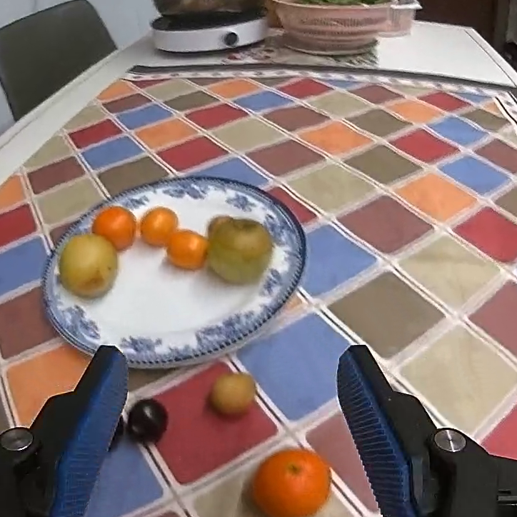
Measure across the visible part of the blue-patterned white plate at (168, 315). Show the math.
Physical span ≈ 21.1 cm
Edges: (43, 294), (305, 250)
Apparent span = sqrt((305 - 43)^2 + (294 - 250)^2) = 266 px
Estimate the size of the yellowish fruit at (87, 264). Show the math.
Physical span ≈ 4.8 cm
Edges: (81, 296), (94, 234)
Apparent span = sqrt((94 - 81)^2 + (296 - 234)^2) = 63 px
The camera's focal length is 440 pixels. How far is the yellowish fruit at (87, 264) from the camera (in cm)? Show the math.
Depth = focal length * physical span / apparent span = 440 * 4.8 / 63 = 33.5 cm
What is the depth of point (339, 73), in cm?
68.3
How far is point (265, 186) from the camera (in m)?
0.438
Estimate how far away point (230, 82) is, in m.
0.683
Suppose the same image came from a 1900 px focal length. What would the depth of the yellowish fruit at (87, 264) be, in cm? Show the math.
Depth = focal length * physical span / apparent span = 1900 * 4.8 / 63 = 144.8 cm
